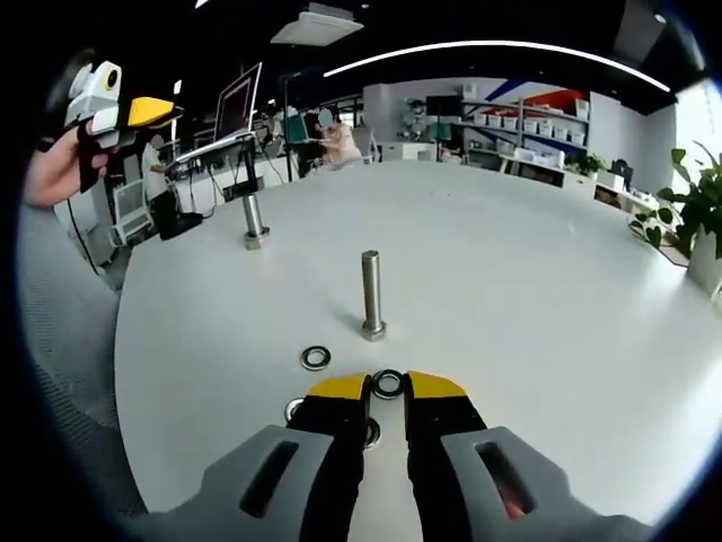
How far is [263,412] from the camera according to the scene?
9.9 cm

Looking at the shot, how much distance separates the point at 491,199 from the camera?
1.474 ft

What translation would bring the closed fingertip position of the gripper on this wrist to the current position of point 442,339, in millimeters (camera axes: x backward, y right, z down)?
(-17, 28, -13)

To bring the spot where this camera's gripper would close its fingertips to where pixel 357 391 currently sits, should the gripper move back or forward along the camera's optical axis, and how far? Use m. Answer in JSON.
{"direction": "back", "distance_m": 0.038}

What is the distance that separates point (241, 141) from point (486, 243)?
69.3 centimetres

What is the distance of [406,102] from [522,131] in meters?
2.97

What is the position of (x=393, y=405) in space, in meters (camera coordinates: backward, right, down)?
(-0.107, 0.006, 0.067)

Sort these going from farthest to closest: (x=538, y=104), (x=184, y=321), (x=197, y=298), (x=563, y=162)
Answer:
(x=538, y=104)
(x=563, y=162)
(x=197, y=298)
(x=184, y=321)

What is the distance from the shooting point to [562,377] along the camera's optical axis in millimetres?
106

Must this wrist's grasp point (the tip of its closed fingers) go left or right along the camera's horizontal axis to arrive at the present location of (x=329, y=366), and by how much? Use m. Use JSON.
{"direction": "left", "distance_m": 0.040}

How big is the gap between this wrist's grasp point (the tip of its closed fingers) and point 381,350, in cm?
1.8

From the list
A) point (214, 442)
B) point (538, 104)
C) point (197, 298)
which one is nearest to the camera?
point (214, 442)

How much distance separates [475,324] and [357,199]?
13.65 inches

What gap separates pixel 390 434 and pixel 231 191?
87.75 inches

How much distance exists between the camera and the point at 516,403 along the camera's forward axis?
9.9 centimetres

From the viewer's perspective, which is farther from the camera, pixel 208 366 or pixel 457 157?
pixel 457 157

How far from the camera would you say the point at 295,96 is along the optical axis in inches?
65.95

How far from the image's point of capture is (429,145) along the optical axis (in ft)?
12.83

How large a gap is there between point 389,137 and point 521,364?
21.402 ft

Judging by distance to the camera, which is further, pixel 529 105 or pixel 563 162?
pixel 529 105

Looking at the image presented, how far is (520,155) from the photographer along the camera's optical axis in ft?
9.05

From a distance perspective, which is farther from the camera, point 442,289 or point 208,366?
point 442,289

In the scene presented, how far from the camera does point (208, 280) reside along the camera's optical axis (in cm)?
21.0

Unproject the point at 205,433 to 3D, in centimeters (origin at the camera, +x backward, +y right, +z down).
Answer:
(-8.0, -9.4, 8.7)

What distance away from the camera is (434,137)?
401.4 centimetres

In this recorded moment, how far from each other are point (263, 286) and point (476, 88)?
6367 mm

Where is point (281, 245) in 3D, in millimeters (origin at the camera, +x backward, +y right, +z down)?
(-273, -120, -32)
